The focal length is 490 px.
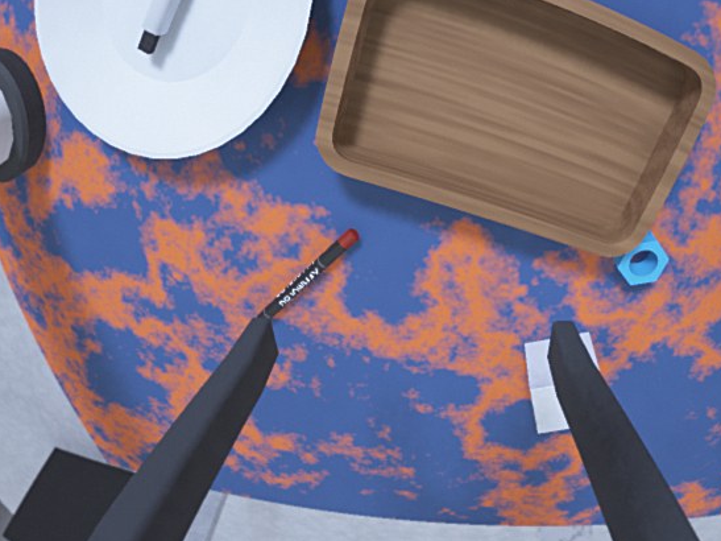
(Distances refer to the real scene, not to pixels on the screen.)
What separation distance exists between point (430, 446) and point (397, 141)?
235 mm

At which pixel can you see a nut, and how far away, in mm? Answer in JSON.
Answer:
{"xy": [646, 265], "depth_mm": 234}

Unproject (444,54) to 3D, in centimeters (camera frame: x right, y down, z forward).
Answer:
(3.6, -9.7, 20.3)

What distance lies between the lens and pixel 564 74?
7.70 inches

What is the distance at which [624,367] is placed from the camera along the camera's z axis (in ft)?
0.92

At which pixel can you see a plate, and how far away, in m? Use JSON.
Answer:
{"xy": [190, 63], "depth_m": 0.227}

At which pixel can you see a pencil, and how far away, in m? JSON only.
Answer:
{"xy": [310, 273], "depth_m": 0.277}

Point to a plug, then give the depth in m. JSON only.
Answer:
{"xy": [164, 4], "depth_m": 0.199}

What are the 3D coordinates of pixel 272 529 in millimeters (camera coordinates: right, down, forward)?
(-542, 1460, 2502)

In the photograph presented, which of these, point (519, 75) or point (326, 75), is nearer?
point (519, 75)

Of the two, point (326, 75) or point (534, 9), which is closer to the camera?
point (534, 9)

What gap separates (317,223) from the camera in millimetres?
268

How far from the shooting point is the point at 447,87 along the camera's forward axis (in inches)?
8.32

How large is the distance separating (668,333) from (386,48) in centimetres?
23.5

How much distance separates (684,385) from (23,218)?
0.50 meters

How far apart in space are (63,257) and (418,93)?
28.2 cm

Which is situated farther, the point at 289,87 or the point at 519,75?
the point at 289,87

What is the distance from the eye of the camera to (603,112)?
200 millimetres

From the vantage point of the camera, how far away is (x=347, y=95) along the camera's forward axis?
21.7 centimetres

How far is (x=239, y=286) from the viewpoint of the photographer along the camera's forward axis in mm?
303

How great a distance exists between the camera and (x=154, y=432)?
1.387 feet

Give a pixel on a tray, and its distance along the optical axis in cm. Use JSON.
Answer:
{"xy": [510, 100], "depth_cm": 20.8}
